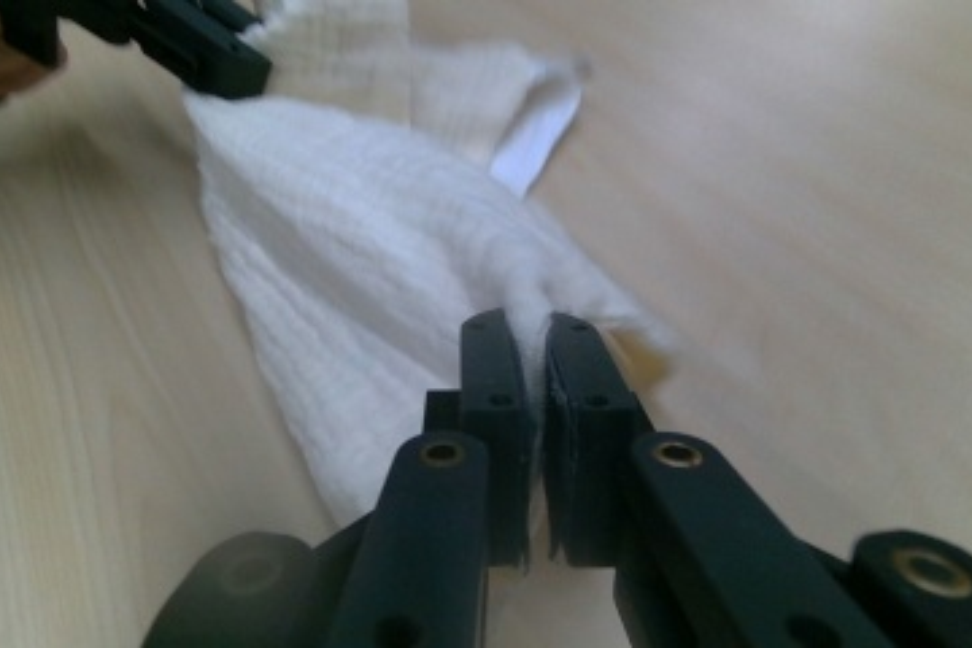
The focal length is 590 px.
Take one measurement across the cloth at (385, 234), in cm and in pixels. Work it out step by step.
Actual size ≈ 12.1 cm
Opposite edges: (235, 294), (536, 175)
Size in the image = √((536 - 235)² + (294 - 175)²) = 324 px
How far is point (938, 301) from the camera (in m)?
0.184
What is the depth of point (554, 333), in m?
0.096
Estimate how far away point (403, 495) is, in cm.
6.2
